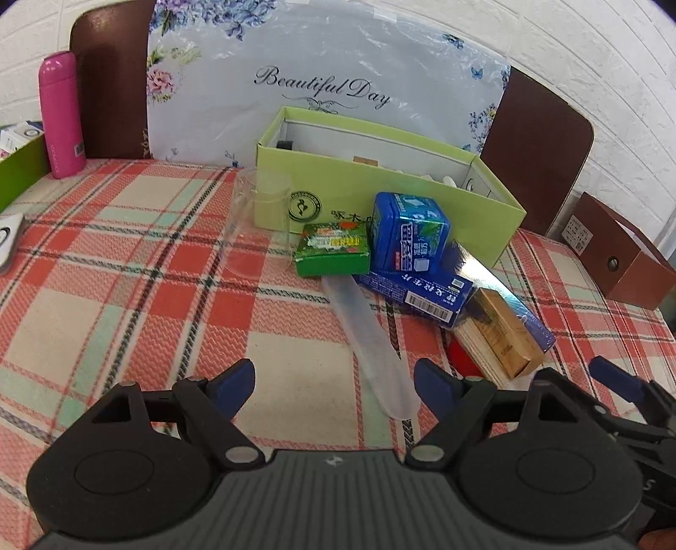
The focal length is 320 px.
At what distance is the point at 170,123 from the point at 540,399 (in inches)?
18.76

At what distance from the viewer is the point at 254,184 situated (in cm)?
22.5

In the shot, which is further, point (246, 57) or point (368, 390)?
point (246, 57)

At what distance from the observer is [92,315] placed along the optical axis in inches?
7.57

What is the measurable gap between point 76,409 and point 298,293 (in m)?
0.20

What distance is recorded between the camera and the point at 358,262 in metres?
0.25

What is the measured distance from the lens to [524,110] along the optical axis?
1.116ft

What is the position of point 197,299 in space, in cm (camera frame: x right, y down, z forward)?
(-10.7, 1.0, 23.0)

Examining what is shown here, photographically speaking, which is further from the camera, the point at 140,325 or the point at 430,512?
the point at 140,325

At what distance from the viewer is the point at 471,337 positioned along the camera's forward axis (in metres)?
0.23

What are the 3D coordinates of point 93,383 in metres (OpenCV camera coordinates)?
(-0.162, 0.065, 0.159)

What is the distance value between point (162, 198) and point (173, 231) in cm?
7.1

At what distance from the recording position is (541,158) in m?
0.39

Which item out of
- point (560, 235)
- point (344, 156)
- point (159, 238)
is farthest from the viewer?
point (560, 235)

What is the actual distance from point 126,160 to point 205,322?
1.090 ft

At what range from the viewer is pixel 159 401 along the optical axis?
0.08 m

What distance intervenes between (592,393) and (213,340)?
0.39 m

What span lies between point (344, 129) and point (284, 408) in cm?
33.9

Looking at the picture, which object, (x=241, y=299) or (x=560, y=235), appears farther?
(x=560, y=235)

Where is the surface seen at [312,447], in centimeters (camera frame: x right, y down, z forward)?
(-1.3, 9.7, 17.2)

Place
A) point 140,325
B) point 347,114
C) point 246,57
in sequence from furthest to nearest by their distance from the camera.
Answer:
point 347,114 > point 246,57 > point 140,325

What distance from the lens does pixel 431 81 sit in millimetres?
327

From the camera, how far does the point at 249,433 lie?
0.560 feet
